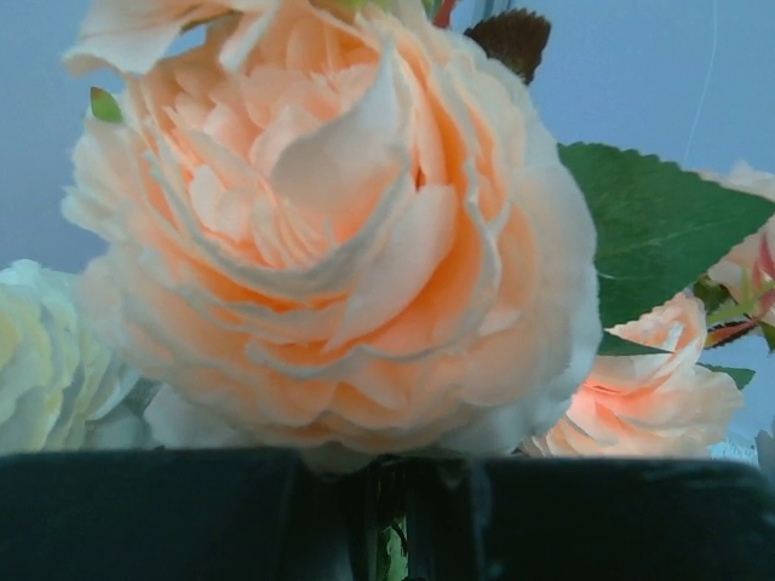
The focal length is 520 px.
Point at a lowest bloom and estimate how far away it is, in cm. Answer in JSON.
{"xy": [10, 384], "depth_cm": 8.7}
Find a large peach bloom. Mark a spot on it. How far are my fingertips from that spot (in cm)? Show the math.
Where the fingertips would meet: at (399, 362), depth ≈ 14.9 cm
Large peach bloom: at (342, 281), depth ≈ 6.6 cm
Forward = object depth - fingertip depth = 6.6 - 14.9 = -8.3 cm
Right of the fingertips ≈ -0.6 cm
Down from the fingertips ≈ -2.1 cm
Distance = √(forward² + right² + down²) = √((-8.3)² + (-0.6)² + (-2.1)²) = 8.6 cm
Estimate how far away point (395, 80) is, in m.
0.065
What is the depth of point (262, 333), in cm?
6.8
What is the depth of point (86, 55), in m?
0.068
